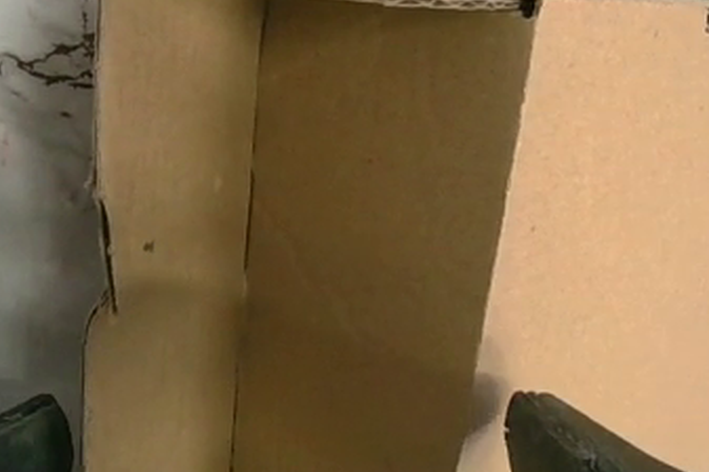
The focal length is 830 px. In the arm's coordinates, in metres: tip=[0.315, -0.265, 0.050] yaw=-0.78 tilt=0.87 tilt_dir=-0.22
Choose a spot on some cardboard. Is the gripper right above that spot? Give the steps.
Cardboard: at (407, 197)
Where the gripper would land: (210, 366)
Gap right in the picture ~ 0.019 m
Gap up in the picture ~ 0.038 m
Picture right, in the arm's axes = (cos(yaw), sin(yaw)) = (cos(-0.78), sin(-0.78)) = (0.711, -0.703)
Picture up, in the arm's axes = (-sin(yaw), cos(yaw)) = (0.703, 0.711)
Move = gap right * picture right + gap up * picture up = 0.019 * (0.711, -0.703) + 0.038 * (0.703, 0.711) = (0.040, 0.014) m
New position = tip + move = (0.315, -0.265) + (0.040, 0.014) = (0.355, -0.251) m
Distance to move = sqrt(0.040**2 + 0.014**2) = 0.042 m
Lined up (within 0.02 m)? 0.042 >= 0.02, so no
